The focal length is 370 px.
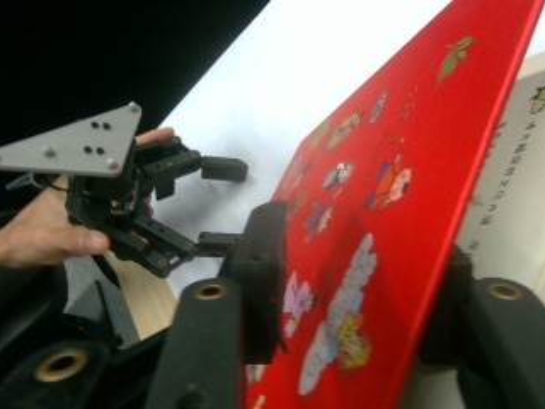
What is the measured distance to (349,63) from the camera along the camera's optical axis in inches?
13.21

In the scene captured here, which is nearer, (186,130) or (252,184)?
(252,184)

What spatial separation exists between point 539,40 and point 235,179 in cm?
25.7

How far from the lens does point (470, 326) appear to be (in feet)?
0.208

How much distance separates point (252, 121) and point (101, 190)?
6.65 inches

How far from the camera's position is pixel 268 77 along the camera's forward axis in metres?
0.397

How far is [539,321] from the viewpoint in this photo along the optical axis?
0.058 metres

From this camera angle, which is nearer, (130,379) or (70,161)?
(130,379)

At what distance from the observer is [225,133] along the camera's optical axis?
15.55 inches

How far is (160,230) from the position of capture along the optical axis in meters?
0.285

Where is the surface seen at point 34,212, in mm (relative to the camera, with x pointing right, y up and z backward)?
(-179, -6, -293)

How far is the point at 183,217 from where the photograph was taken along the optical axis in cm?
37.2

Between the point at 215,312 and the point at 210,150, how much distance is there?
1.125ft

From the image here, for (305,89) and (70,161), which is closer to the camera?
(70,161)

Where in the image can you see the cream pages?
(537, 179)

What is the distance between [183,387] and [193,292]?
0.024m

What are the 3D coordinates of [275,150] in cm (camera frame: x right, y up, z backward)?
(0.3, 4.9, -34.1)

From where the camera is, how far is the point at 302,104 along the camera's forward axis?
0.347 meters
